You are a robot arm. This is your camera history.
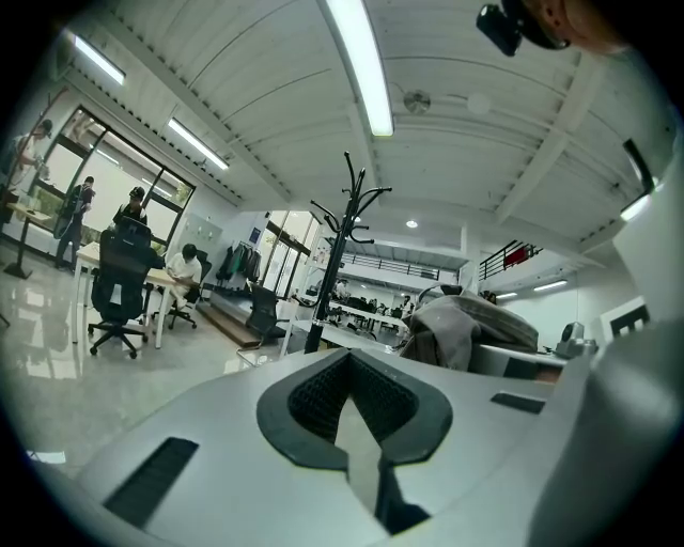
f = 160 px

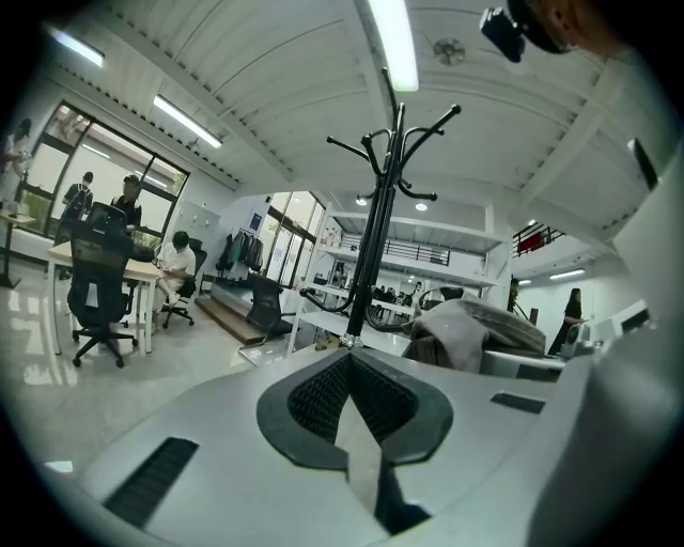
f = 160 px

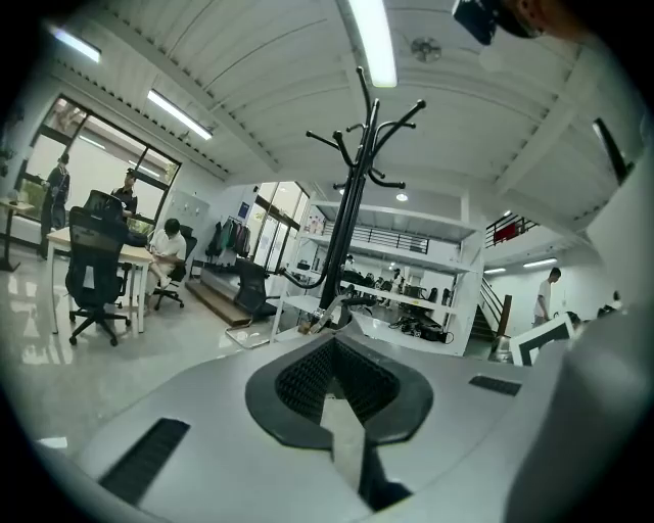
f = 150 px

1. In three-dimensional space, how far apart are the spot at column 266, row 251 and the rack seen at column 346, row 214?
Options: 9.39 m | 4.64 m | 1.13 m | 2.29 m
4.64 m
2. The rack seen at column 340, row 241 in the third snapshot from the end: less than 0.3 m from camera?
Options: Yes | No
No
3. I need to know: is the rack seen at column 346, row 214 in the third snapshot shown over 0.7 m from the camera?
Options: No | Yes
No
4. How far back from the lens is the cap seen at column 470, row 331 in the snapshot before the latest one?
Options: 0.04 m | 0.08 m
0.08 m
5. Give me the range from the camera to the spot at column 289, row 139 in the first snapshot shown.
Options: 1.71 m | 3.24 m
1.71 m
